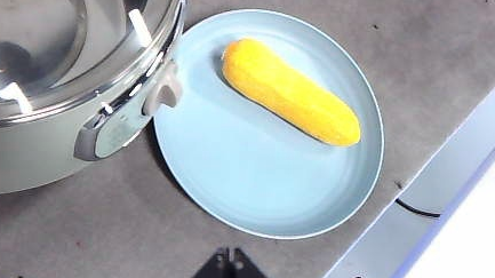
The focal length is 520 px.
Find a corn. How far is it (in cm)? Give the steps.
Location: (255, 69)
Edge pixels: (225, 49), (355, 143)
Size in pixels = √((355 - 225)² + (143 - 49)²) = 160 px
Actual size ≈ 13.0 cm
Depth = focal length · actual size / size in pixels = 520 · 13.0 / 160 = 42.2 cm
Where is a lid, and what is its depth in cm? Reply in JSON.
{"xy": [16, 17], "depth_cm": 37.0}
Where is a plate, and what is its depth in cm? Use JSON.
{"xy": [272, 182], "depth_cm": 41.5}
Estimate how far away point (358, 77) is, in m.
0.460
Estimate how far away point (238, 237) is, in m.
0.399
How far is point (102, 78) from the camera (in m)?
0.264
